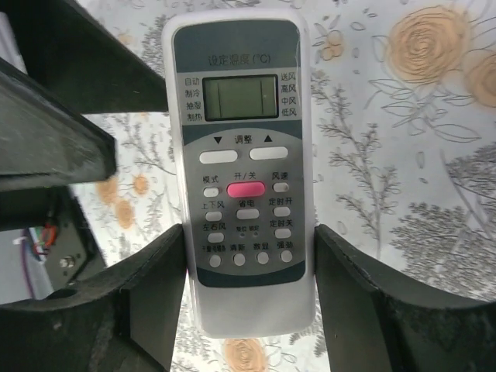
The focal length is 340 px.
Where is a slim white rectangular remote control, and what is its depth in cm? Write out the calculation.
Pixel: (234, 50)
Edge pixels: (177, 176), (311, 170)
Size in the image = sqrt((311 - 177)^2 + (176 - 170)^2) = 134 px
Physical size ≈ 5.0 cm
Distance = focal length * physical size / size in the image = 340 * 5.0 / 134 = 12.7 cm
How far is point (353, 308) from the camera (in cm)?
8.6
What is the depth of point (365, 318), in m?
0.077
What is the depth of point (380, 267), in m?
0.092
